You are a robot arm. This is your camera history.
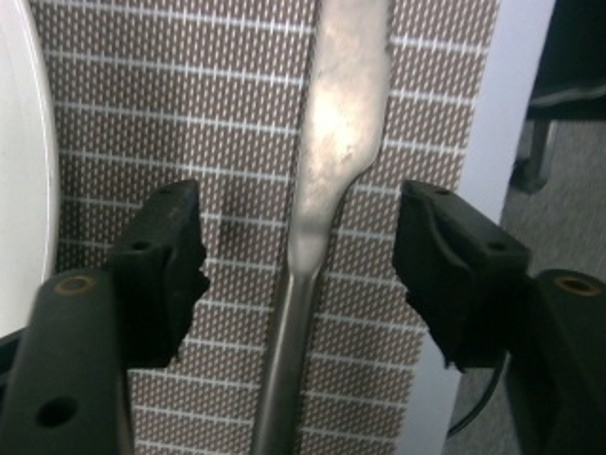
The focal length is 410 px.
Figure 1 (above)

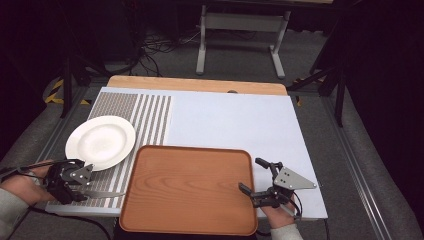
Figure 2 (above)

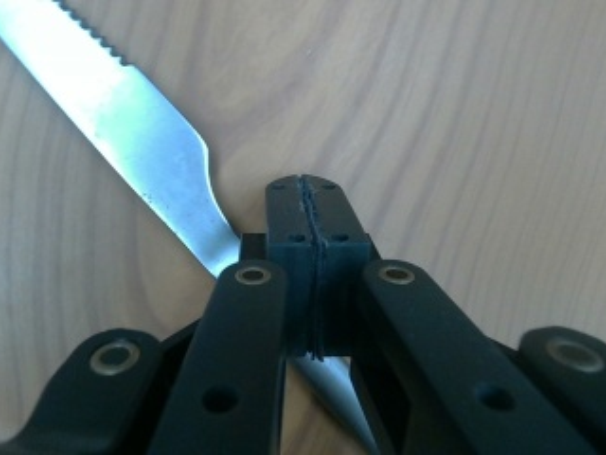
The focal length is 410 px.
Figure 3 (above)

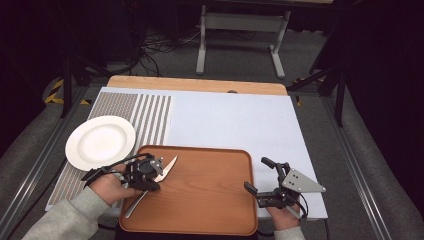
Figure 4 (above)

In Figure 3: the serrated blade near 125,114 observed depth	101 mm.
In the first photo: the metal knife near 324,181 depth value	111 mm.
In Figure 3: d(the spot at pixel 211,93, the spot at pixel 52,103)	40 mm.
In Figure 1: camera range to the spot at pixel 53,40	102 mm.
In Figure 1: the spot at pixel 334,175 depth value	111 mm.
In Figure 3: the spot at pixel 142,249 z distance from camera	105 mm.
